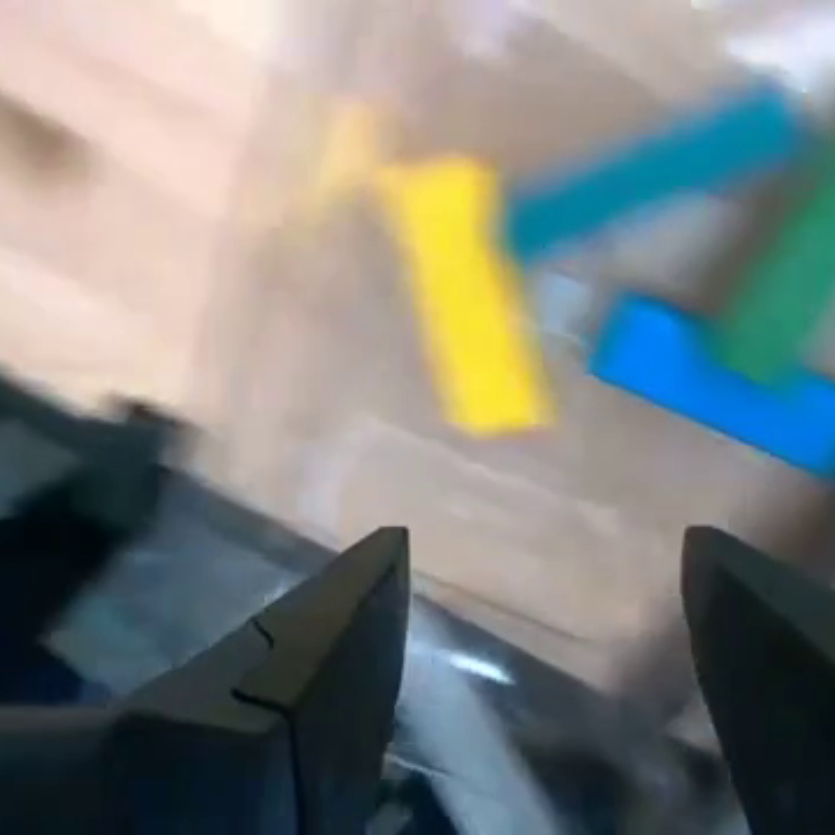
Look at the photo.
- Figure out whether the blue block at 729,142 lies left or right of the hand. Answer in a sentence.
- With the gripper as reference, the blue block at 729,142 sits to the right.
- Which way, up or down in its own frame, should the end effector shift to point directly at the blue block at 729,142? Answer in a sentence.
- For pointing at the blue block at 729,142, the required vertical shift in the tool frame is up.
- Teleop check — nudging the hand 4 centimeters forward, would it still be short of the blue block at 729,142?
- Yes.
